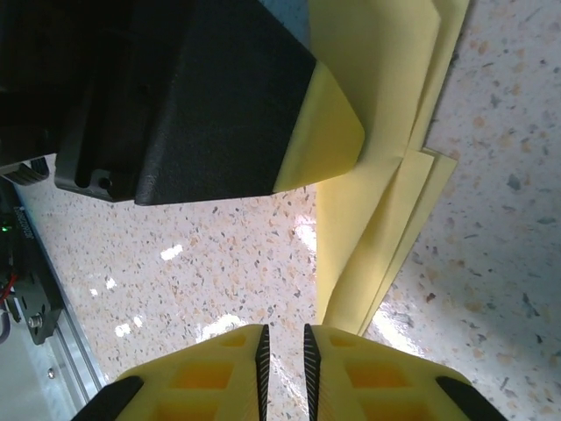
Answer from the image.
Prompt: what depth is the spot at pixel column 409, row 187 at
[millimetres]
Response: Approx. 112 mm.

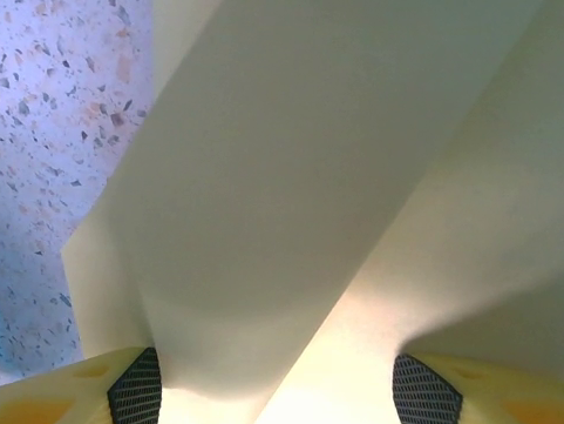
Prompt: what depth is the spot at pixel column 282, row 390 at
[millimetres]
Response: Approx. 104 mm.

